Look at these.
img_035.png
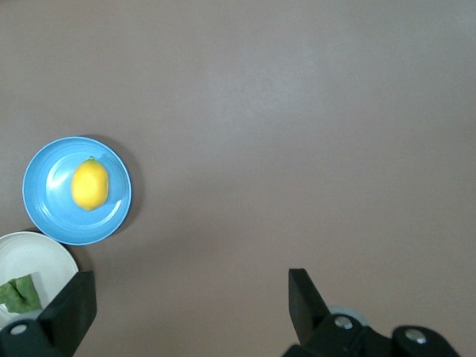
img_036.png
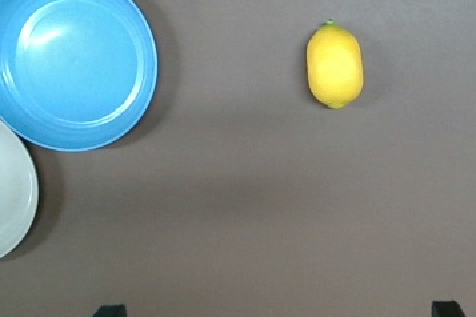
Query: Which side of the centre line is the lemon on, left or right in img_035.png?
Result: Left.
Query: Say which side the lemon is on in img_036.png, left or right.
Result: Right.
